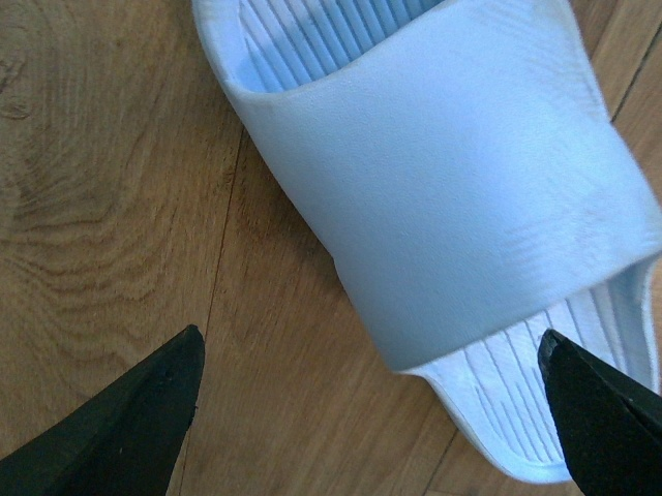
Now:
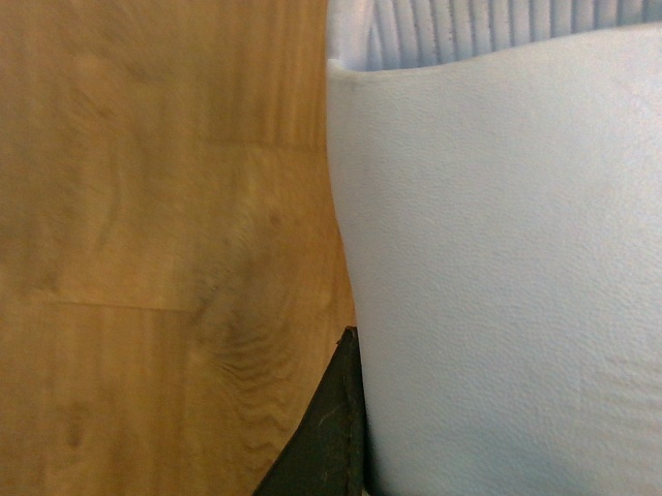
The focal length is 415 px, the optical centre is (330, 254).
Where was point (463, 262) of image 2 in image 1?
moved
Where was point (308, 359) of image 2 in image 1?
[184, 271]
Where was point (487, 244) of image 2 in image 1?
moved
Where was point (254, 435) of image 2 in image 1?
[89, 380]
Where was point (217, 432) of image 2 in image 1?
[22, 369]
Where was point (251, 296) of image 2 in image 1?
[64, 132]
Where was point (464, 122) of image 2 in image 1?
moved
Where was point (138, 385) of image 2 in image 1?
out of view
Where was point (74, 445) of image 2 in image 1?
out of view
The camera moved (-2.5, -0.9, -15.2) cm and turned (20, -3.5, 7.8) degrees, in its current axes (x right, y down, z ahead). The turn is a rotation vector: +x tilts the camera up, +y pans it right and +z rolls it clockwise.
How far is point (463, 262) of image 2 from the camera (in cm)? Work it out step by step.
In image 1: it moved, so can't triangulate
Depth by eye ≈ 6.3 cm
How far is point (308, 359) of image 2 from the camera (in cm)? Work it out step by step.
In image 1: (184, 271)
Lens distortion: small
With the camera's turn undone = (184, 271) rotated by (-20, 3.5, -7.8) degrees = (215, 442)
Disparity in x = 215 - 308 = -93 px
Pixels from centre = 215 - 330 = -115 px
Depth = (focal length · move right - pixels from centre · move ahead) / disparity = (415 · (-2.5) - (-115) · (-15.2)) / (-93) = (-1037.5 - 1748) / (-93) = -2785.5 / (-93) = 30.0 cm
